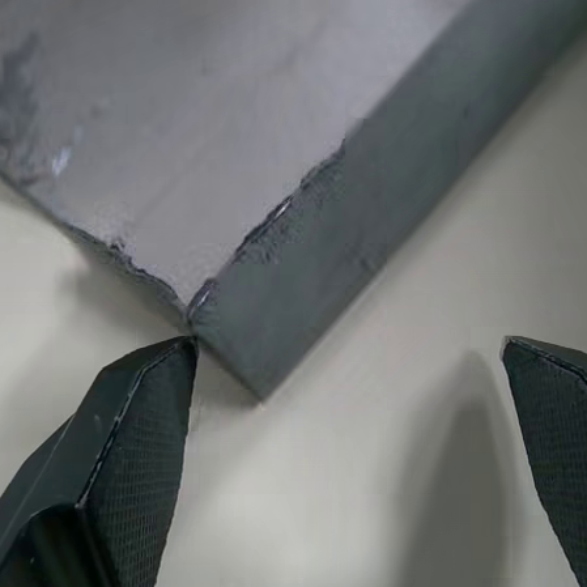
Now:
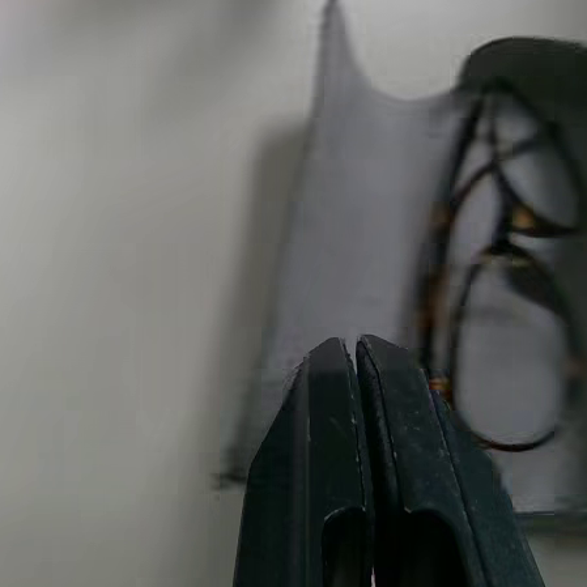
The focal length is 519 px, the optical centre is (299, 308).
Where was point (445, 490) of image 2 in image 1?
on the gripper
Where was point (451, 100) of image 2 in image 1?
out of view
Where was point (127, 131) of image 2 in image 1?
out of view
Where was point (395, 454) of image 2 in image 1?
on the gripper
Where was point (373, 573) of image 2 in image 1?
on the gripper
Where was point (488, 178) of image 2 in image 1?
out of view
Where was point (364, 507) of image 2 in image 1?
on the gripper
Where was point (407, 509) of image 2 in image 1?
on the gripper
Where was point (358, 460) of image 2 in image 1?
on the gripper
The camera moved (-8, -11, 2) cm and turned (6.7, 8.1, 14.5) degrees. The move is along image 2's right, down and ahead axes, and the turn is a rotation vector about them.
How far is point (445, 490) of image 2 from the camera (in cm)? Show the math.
In image 1: it moves with the camera, so can't triangulate
Depth by eye ≈ 6.0 cm
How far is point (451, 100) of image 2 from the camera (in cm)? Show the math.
In image 1: out of view, so can't triangulate
Depth by eye ≈ 18.6 cm
